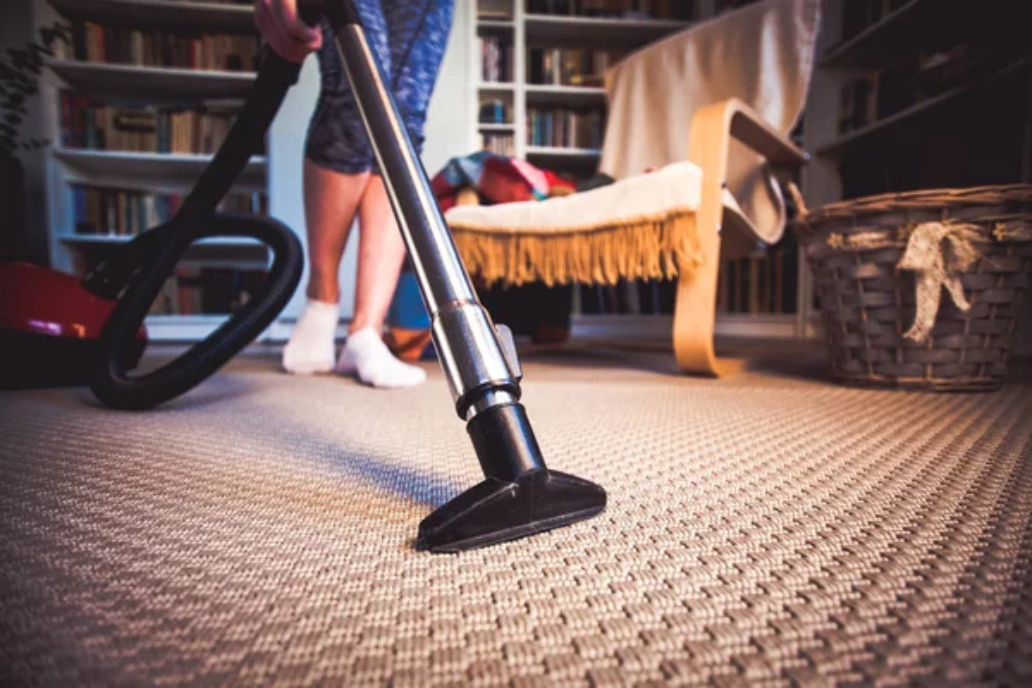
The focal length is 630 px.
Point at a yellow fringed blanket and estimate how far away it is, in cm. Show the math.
Pixel: (585, 231)
Endpoints: (458, 248), (692, 217)
Size in the image = √((692 - 458)² + (248 - 217)²) = 236 px
Physical size ≈ 52.6 cm
Depth = focal length × physical size / size in the image = 630 × 52.6 / 236 = 140.4 cm
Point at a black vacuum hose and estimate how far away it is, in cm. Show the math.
Pixel: (171, 248)
Endpoints: (126, 406), (294, 62)
Size in the image = √((294 - 126)² + (406 - 62)²) = 383 px
Physical size ≈ 60.8 cm
Depth = focal length × physical size / size in the image = 630 × 60.8 / 383 = 100.0 cm
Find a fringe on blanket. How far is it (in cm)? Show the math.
Pixel: (583, 251)
Endpoints: (463, 258), (699, 246)
Size in the image = √((699 - 463)² + (258 - 246)²) = 236 px
Physical size ≈ 53.2 cm
Depth = focal length × physical size / size in the image = 630 × 53.2 / 236 = 142.0 cm
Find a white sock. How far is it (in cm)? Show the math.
Pixel: (375, 362)
Endpoints: (344, 346), (420, 382)
Size in the image = √((420 - 344)² + (382 - 346)²) = 84 px
Physical size ≈ 16.2 cm
Depth = focal length × physical size / size in the image = 630 × 16.2 / 84 = 121.5 cm
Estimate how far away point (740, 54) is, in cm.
182.5
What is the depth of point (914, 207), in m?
1.07
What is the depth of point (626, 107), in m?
2.12
